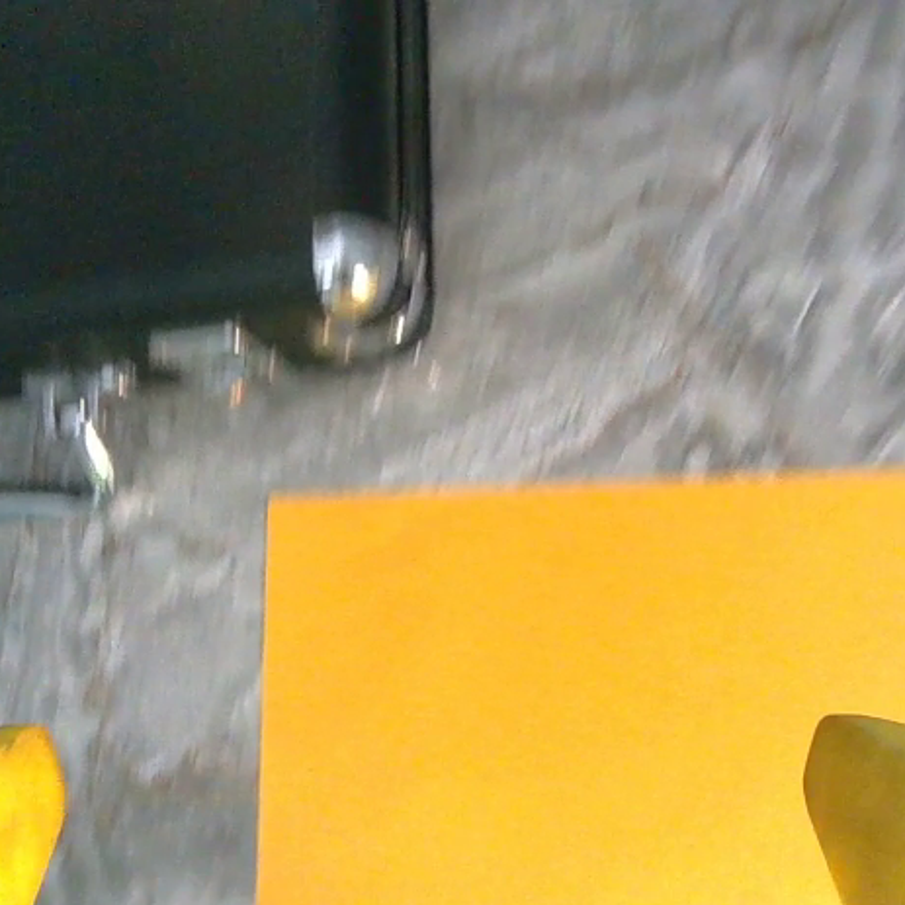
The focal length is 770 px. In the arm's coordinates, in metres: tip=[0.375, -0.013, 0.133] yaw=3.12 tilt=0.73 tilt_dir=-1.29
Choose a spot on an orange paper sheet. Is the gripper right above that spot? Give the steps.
Orange paper sheet: pixel (548, 702)
Spot straight below the gripper: (545, 705)
Gap right in the picture ≈ 0.000 m
Gap up in the picture ≈ 0.001 m
Picture right, in the arm's axes = (cos(yaw), sin(yaw)) = (cos(3.12), sin(3.12)) = (-1.000, 0.022)
Picture up, in the arm's axes = (-sin(yaw), cos(yaw)) = (-0.022, -1.000)
Move = gap right * picture right + gap up * picture up = 0.000 * (-1.000, 0.022) + 0.001 * (-0.022, -1.000) = (0.000, -0.001) m
New position = tip + move = (0.375, -0.013) + (0.000, -0.001) = (0.375, -0.014) m
Distance to move = sqrt(0.000^2 + (-0.001)^2) = 0.001 m
Lined up (within 0.02 m)? 0.001 < 0.02, so yes
